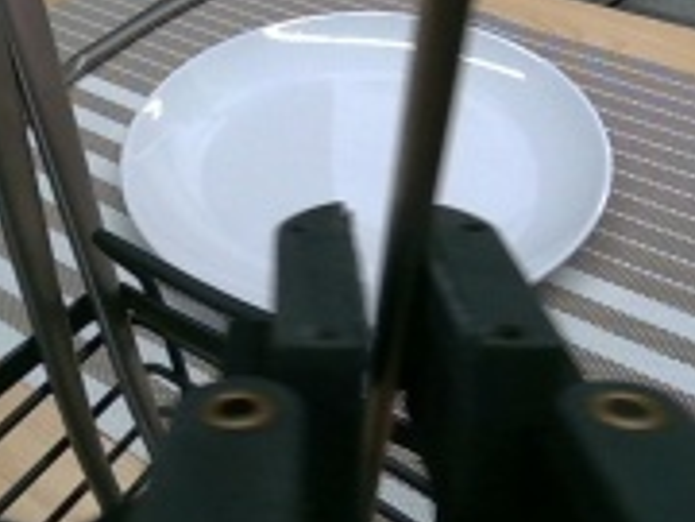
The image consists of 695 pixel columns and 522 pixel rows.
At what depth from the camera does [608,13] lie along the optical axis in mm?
448

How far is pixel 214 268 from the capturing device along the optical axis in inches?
12.05

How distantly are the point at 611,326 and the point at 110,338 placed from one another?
204mm

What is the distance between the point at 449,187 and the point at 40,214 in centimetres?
22.9

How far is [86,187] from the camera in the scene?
0.148 metres

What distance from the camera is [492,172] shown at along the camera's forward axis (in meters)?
0.355

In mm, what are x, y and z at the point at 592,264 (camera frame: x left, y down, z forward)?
(-93, 1, 324)

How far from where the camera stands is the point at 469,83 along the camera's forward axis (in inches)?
15.49

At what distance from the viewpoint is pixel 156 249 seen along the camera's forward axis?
308 millimetres

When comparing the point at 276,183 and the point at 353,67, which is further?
the point at 353,67

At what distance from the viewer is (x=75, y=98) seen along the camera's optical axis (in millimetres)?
409

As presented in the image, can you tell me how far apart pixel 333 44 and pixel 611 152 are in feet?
0.471

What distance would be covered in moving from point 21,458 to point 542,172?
22.8 cm

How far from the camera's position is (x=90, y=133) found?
0.389 m

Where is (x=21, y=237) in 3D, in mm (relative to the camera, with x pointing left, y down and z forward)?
(55, -4, 139)

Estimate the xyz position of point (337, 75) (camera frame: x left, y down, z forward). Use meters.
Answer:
(0.005, -0.090, 0.406)

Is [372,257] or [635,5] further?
[635,5]

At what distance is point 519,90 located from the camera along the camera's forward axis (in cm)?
38.3

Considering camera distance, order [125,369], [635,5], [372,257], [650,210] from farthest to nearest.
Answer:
[635,5] > [650,210] > [372,257] > [125,369]

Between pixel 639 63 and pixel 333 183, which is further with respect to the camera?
pixel 639 63

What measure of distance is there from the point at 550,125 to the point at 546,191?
0.039 meters

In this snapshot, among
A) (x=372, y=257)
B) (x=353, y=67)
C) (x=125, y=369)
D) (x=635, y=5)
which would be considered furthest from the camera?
(x=635, y=5)

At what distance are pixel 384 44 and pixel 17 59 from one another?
0.294 meters
